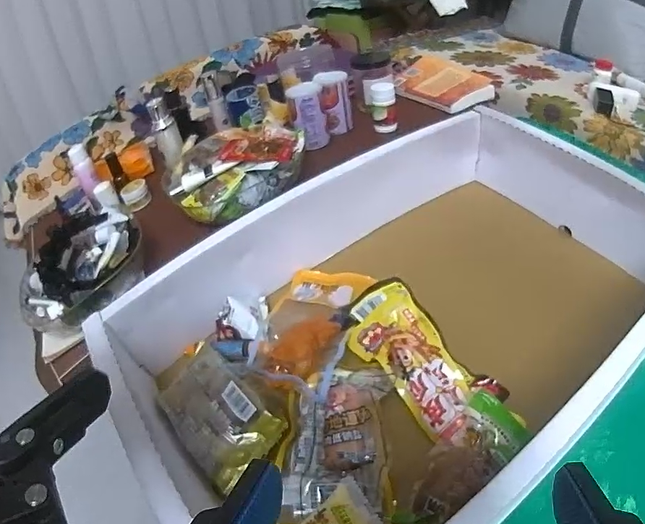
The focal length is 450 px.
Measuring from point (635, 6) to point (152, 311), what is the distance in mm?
1428

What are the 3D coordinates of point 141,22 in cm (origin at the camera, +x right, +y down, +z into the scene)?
(-112.4, -144.6, 223.3)

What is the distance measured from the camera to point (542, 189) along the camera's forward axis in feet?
1.518

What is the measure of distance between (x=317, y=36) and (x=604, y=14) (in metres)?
0.868

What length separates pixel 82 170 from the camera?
2.571ft

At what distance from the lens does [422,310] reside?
378mm

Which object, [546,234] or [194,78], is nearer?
[546,234]

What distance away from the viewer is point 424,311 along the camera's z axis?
1.250ft

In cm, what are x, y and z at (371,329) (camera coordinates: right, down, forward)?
(4.1, 5.7, 37.4)

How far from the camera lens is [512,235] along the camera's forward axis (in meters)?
0.464

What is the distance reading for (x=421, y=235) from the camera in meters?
0.490

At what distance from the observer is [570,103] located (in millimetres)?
880

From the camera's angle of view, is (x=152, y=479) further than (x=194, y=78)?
No

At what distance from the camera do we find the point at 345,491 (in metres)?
0.239

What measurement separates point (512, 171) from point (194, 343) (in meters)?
0.401

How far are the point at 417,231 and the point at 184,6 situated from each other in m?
2.585

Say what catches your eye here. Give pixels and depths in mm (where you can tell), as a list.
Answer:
- barcoded pack (217,413): 306 mm
- yellow-and-red packet (419,370): 326 mm
- glass bowl (235,175)
- white box (289,218): 426 mm

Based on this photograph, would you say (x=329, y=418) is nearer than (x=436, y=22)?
Yes
